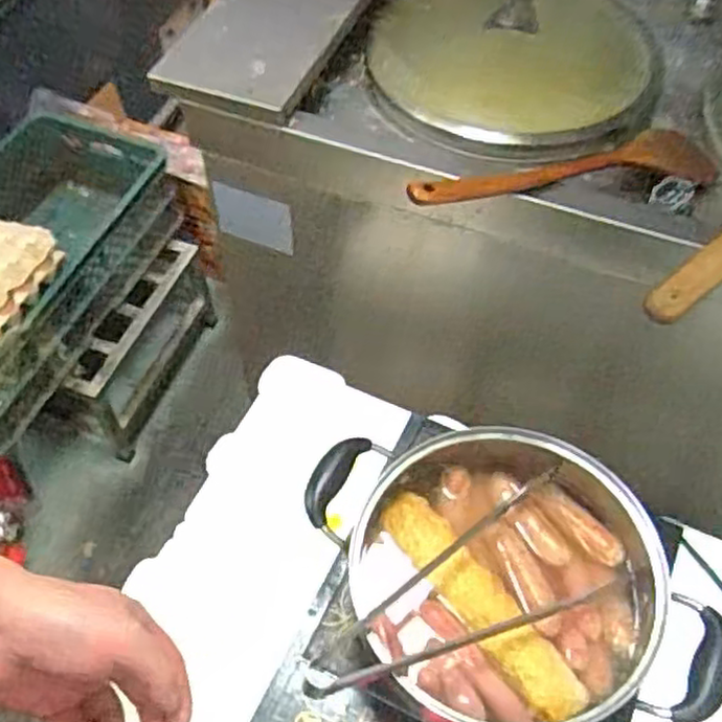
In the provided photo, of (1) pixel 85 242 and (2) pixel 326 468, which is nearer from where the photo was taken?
(2) pixel 326 468

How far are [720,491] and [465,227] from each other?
56.6cm

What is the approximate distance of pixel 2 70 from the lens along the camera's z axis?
5.167 feet

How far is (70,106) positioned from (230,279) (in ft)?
1.77

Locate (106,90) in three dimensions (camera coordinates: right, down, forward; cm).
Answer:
(-60.6, -64.3, 176.2)

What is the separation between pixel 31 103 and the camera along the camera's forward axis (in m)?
1.58

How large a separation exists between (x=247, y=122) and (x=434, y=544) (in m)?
0.46

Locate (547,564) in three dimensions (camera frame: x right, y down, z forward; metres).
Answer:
(0.155, 0.169, 0.619)

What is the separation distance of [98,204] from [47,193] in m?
0.12

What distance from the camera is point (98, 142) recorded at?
1.59m

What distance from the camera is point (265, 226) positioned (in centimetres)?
89.2

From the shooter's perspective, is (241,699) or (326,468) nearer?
(326,468)

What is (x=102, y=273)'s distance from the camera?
143.5 centimetres

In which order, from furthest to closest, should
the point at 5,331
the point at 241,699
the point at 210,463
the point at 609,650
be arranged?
1. the point at 5,331
2. the point at 210,463
3. the point at 241,699
4. the point at 609,650

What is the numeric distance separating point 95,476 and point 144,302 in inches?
16.04

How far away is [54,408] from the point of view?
1.54m

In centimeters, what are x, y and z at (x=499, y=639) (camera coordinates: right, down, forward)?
(10.6, 21.4, 56.8)

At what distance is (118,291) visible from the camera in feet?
4.96

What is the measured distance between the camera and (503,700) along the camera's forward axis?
55.2 cm

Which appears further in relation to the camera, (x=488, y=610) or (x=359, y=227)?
(x=359, y=227)

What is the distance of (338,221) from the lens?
86.6cm

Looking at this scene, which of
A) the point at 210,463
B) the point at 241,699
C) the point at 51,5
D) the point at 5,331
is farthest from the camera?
the point at 51,5

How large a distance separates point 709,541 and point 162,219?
1255mm
